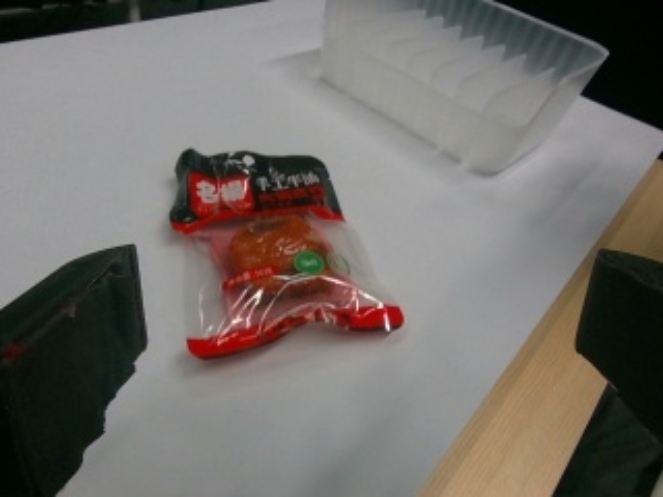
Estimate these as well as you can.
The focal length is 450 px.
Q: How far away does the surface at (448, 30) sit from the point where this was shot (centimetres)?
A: 45.1 centimetres
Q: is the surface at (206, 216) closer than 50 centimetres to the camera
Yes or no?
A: Yes
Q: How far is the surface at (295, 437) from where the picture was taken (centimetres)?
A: 20.3 centimetres
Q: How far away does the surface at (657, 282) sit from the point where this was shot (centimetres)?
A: 7.5 centimetres
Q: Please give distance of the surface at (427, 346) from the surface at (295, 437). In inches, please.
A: 3.6 inches
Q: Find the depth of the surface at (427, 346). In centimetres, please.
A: 25.2 centimetres
